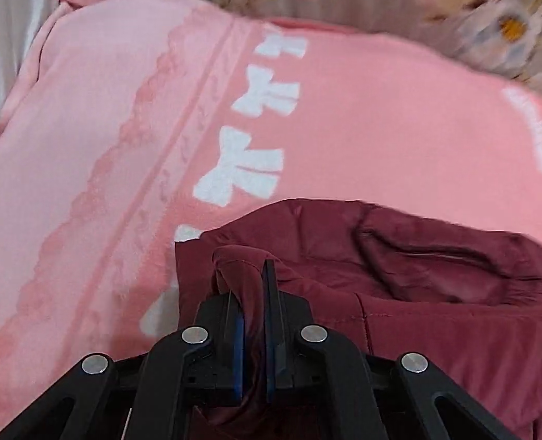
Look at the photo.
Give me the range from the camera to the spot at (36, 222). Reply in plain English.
The image puts the spot at (36, 222) at a depth of 11.2 in.
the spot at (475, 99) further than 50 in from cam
nope
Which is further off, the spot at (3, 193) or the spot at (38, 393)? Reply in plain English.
Of the two, the spot at (3, 193) and the spot at (38, 393), the farther is the spot at (3, 193).
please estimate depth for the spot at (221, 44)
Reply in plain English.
The spot at (221, 44) has a depth from the camera of 18.4 in.
